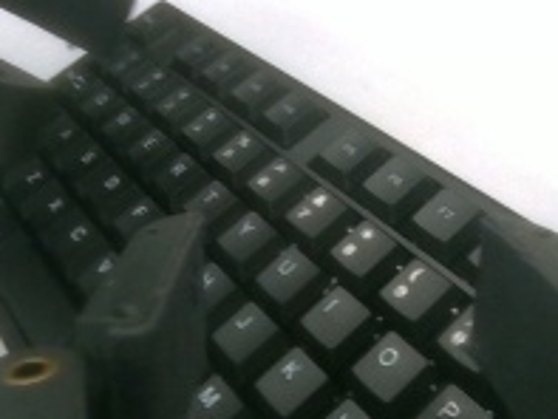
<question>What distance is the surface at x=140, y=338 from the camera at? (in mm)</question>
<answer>~68 millimetres</answer>
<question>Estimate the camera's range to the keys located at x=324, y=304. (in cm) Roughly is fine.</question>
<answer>~16 centimetres</answer>
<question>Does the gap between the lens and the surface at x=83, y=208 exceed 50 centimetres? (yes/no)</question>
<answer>No</answer>
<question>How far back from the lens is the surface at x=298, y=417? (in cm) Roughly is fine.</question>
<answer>~14 centimetres</answer>
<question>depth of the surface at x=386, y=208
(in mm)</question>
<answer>~170 millimetres</answer>
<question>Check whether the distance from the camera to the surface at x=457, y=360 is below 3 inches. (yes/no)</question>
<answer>No</answer>
